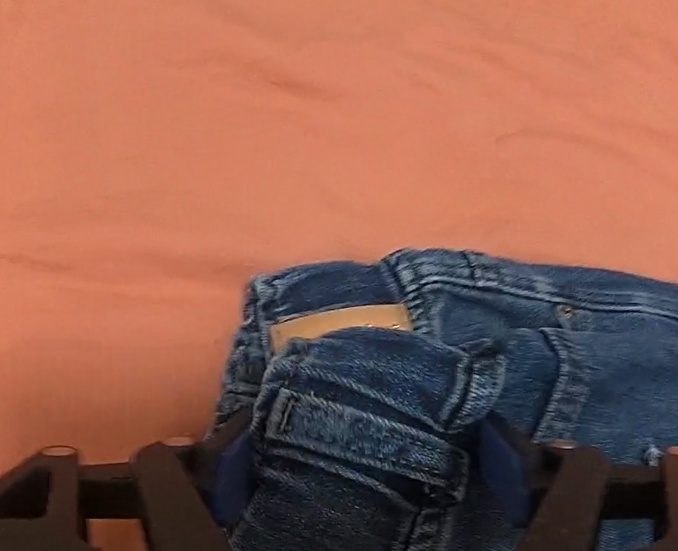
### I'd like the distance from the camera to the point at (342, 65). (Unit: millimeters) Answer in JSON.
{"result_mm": 253}

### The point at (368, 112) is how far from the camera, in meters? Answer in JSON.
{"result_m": 0.238}

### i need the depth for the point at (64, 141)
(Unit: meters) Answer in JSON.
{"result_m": 0.200}

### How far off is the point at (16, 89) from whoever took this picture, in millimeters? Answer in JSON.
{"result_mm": 211}

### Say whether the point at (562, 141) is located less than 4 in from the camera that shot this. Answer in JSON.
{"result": false}

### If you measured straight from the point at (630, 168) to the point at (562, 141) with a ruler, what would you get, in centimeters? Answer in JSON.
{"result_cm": 4.3}

